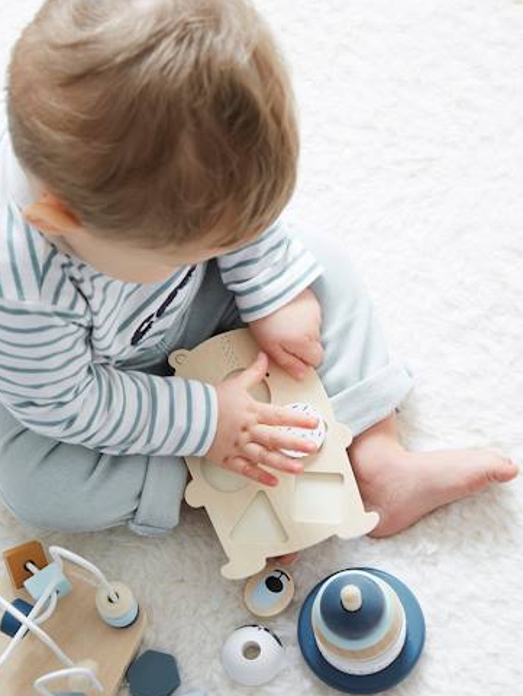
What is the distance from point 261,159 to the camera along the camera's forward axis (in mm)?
597

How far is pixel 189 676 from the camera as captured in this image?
91 cm

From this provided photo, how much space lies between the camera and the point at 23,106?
595mm

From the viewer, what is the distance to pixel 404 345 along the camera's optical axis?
1032mm

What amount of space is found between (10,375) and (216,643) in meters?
0.31

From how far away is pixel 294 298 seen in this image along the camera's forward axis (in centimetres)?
93

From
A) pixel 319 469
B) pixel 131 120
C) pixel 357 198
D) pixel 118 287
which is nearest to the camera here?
pixel 131 120

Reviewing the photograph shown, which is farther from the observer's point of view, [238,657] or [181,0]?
[238,657]

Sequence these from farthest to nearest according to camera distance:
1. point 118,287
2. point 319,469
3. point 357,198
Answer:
point 357,198, point 319,469, point 118,287

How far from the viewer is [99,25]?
1.89ft

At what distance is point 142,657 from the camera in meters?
0.91

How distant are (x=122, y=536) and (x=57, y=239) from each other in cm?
35

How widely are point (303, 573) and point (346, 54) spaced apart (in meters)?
0.56

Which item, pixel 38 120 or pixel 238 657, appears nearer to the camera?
pixel 38 120

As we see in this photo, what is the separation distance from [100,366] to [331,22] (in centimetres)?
53

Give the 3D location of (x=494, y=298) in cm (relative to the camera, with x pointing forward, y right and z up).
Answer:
(105, 23, 5)

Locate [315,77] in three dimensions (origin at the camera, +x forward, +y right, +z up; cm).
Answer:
(114, 6, 29)

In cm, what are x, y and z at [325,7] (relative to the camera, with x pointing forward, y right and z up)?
(117, 7, 37)

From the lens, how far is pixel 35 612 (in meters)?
0.84

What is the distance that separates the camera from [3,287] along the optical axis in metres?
0.71

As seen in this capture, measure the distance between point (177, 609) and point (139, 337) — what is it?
0.82 ft

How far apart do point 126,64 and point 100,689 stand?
1.76ft

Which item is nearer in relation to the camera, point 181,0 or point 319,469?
point 181,0
